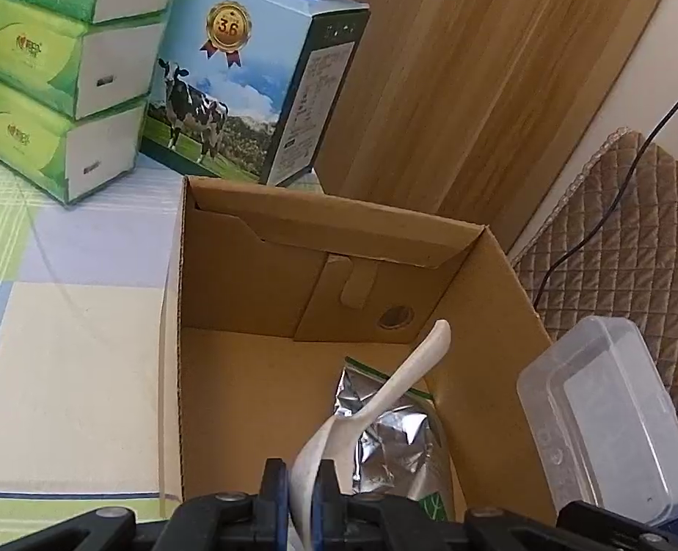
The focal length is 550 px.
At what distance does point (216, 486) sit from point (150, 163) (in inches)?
13.75

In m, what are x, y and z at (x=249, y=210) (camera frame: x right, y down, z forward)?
(-0.054, -0.039, 0.326)

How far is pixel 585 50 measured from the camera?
2.295ft

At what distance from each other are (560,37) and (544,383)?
63.4cm

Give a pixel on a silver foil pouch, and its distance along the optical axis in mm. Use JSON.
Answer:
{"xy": [399, 452], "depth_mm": 315}

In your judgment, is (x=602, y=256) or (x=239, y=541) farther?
(x=602, y=256)

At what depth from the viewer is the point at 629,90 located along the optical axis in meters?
0.734

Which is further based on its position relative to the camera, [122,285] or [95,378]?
[122,285]

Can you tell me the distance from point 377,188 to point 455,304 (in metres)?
0.409

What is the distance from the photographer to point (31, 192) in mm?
439

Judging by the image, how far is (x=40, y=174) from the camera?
425 mm

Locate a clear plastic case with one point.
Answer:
(604, 419)

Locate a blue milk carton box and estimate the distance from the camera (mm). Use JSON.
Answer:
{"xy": [252, 85], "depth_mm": 448}

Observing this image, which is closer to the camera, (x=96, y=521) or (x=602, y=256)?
(x=96, y=521)

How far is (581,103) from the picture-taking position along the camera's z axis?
0.770 meters

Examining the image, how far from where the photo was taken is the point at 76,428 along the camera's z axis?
0.301 metres

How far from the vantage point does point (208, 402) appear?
34.6 cm

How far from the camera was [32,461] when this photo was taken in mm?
274

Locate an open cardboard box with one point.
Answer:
[177,342]

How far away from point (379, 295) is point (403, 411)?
0.094 m

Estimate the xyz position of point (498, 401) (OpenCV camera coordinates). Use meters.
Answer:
(0.106, 0.081, 0.342)

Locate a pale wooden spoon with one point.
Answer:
[388, 389]
